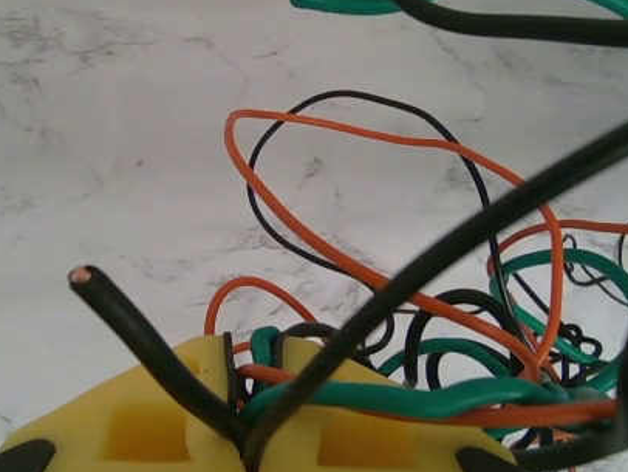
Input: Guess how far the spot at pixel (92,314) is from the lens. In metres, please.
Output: ~0.298 metres
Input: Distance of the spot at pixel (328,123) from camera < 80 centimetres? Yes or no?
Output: yes
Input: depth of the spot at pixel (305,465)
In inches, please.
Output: ~2.5 inches
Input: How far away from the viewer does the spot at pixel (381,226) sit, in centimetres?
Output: ~34.7 centimetres
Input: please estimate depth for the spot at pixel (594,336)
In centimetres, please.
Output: ~37.3 centimetres
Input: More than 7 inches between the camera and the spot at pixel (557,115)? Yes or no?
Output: yes
